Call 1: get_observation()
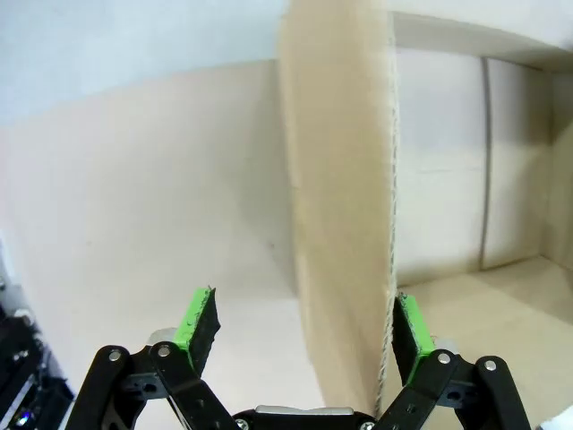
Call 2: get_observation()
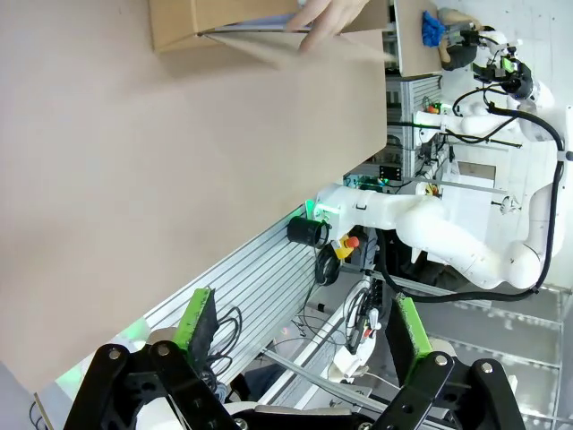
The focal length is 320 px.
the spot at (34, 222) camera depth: 305 millimetres
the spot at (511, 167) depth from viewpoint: 2929 millimetres
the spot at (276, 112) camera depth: 612 millimetres
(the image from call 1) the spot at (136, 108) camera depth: 263 millimetres
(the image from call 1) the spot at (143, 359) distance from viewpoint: 93 millimetres
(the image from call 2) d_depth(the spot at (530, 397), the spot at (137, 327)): 1464 millimetres
